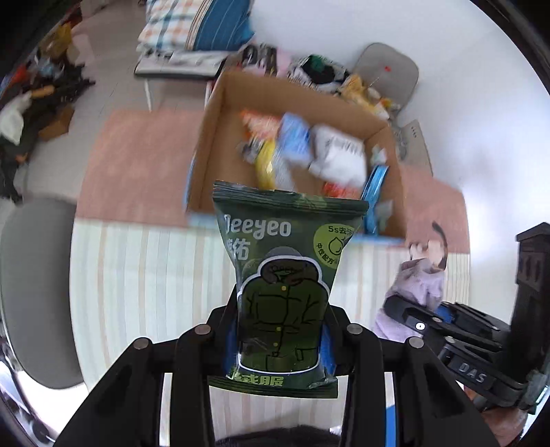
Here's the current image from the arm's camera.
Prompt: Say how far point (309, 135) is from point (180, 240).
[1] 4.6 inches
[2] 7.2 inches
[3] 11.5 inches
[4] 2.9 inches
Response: 3

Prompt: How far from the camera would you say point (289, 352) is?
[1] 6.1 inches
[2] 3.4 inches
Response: 2

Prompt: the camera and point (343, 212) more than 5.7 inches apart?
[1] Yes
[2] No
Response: 2

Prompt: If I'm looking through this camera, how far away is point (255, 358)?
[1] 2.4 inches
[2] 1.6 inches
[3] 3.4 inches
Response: 3

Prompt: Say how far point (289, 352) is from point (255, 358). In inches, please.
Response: 0.6 inches

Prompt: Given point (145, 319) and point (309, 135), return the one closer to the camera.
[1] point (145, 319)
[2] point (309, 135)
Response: 1

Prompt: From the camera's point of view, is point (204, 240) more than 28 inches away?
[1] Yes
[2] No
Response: 2

